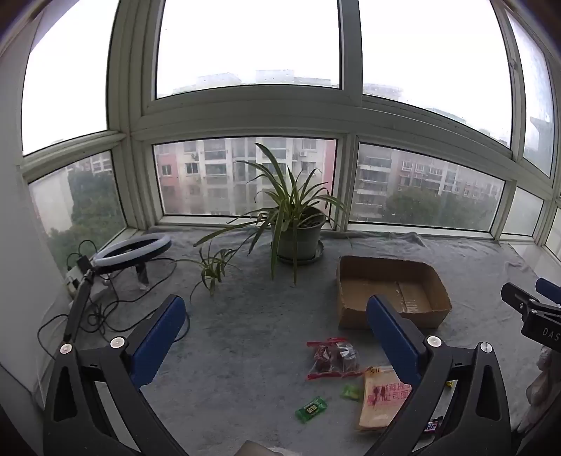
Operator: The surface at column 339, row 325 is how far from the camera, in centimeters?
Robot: 37.9cm
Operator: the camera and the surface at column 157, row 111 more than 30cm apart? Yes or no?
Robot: yes
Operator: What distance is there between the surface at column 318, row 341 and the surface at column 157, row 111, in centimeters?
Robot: 76.9cm
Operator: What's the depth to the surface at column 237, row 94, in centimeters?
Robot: 51.1cm
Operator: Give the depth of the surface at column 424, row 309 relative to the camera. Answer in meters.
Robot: 0.397m
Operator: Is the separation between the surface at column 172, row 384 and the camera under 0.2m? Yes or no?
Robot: no
